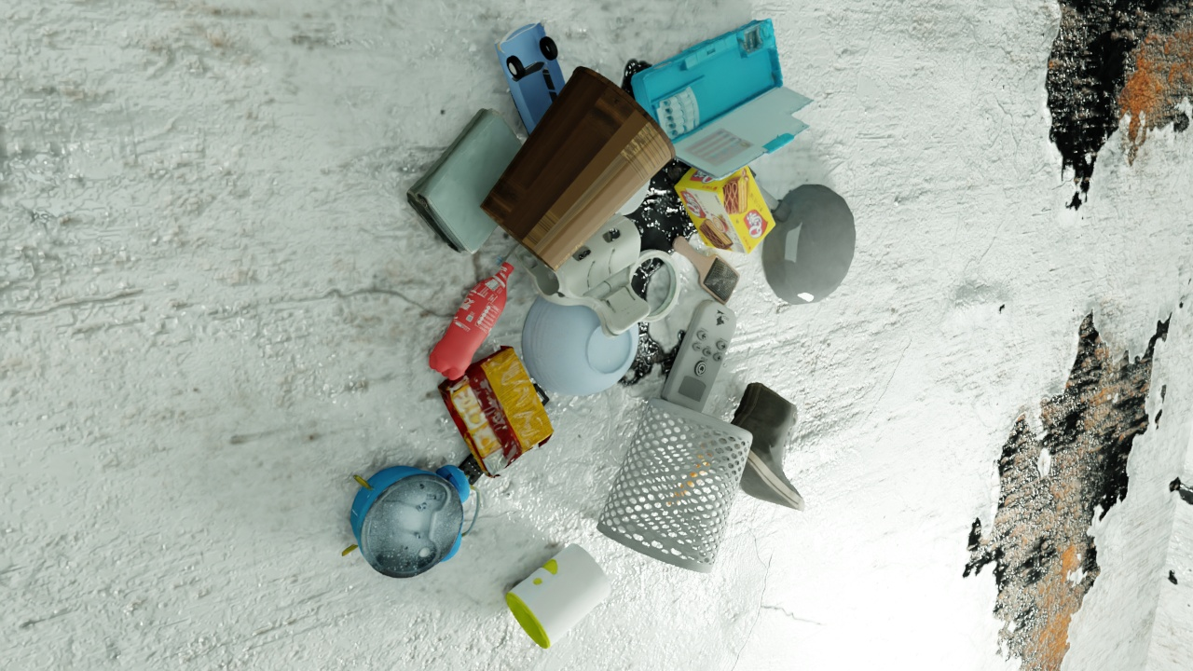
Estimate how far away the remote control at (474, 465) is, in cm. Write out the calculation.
Edge pixels: (544, 391), (465, 475)
Actual span across the line of sight ≈ 13.6 cm
Apparent span = √((544 − 465)² + (475 − 391)²) = 115 px
Focal length ≈ 860 px
Distance = focal length × actual span / apparent span = 860 × 13.6 / 115 = 101.7 cm
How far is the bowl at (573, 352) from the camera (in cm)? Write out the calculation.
Edge pixels: (521, 346), (637, 346)
Actual span across the line of sight ≈ 13.8 cm
Apparent span = 637 − 521 = 116 px
Distance = focal length × actual span / apparent span = 860 × 13.8 / 116 = 102.3 cm
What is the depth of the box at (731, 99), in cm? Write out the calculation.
Edge pixels: (632, 94), (773, 25)
Actual span across the line of sight ≈ 19.4 cm
Apparent span = √((773 − 632)² + (94 − 25)²) = 157 px
Distance = focal length × actual span / apparent span = 860 × 19.4 / 157 = 106.3 cm
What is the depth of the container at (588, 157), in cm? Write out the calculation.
Edge pixels: (633, 98), (508, 234)
Actual span across the line of sight ≈ 18.6 cm
Apparent span = √((633 − 508)² + (234 − 98)²) = 185 px
Distance = focal length × actual span / apparent span = 860 × 18.6 / 185 = 86.5 cm
